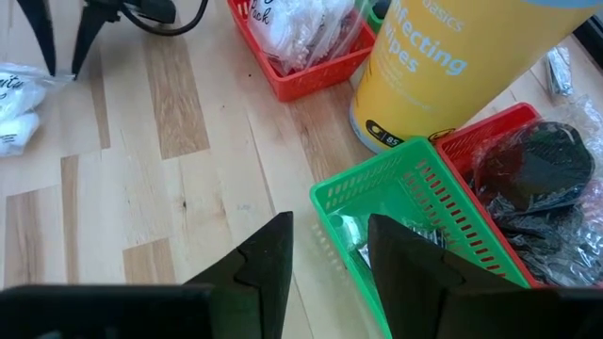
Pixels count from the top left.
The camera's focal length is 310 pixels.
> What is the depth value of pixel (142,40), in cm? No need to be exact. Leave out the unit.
34
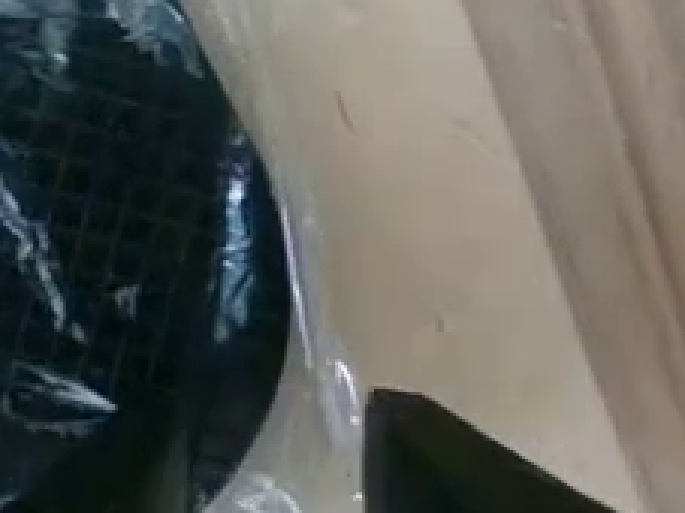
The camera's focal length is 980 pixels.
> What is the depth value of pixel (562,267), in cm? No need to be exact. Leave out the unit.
11
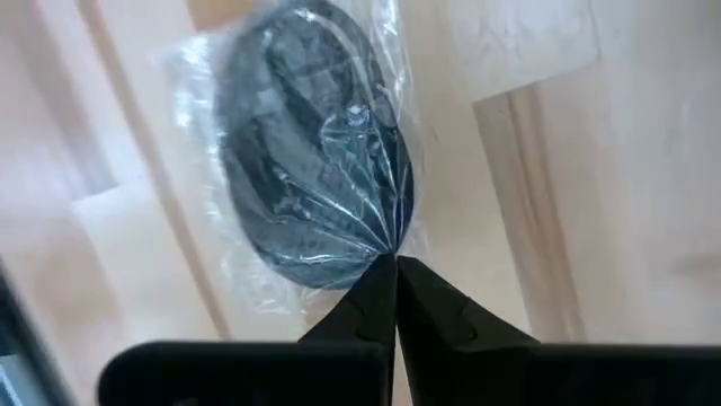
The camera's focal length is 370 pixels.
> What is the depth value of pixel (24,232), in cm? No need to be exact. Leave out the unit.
17
